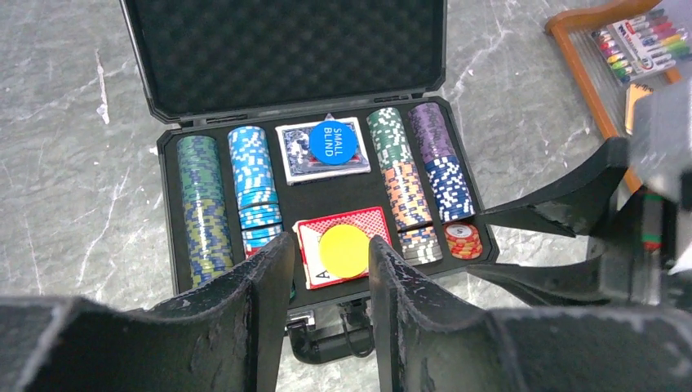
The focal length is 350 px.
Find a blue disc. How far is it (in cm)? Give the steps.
Pixel: (332, 141)
Edge pixels: (309, 142), (357, 142)
Span in the image = 357 - 309 = 48 px
Physical span ≈ 4.9 cm
Distance from the camera = focal length × physical span / span in the image = 350 × 4.9 / 48 = 35.7 cm
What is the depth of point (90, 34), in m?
0.436
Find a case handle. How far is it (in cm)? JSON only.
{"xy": [344, 337], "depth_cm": 35.9}
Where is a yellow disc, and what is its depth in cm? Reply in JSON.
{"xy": [343, 251], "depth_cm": 33.1}
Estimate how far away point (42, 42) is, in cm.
42.3
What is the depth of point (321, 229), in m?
0.349
